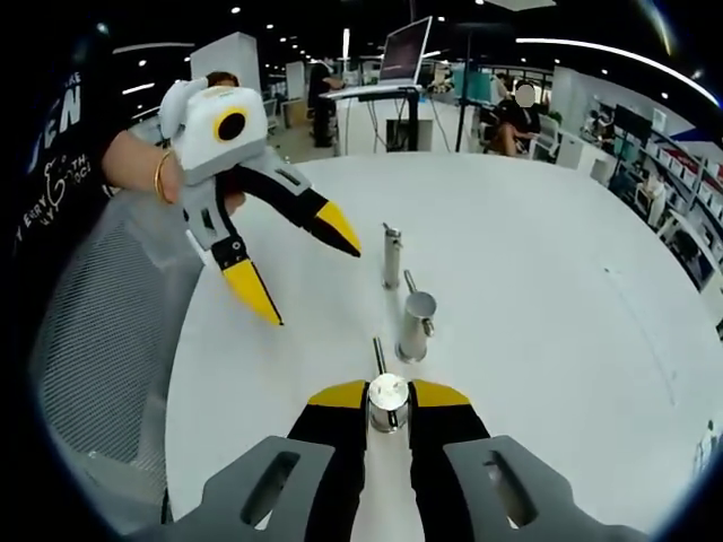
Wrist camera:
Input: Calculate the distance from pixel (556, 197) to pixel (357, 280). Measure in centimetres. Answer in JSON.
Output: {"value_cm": 49.9}
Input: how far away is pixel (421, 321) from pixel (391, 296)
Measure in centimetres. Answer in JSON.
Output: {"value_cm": 9.2}
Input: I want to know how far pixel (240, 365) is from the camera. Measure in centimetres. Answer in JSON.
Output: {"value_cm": 17.5}
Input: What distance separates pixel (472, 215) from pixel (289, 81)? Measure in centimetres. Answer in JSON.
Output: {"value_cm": 516.1}
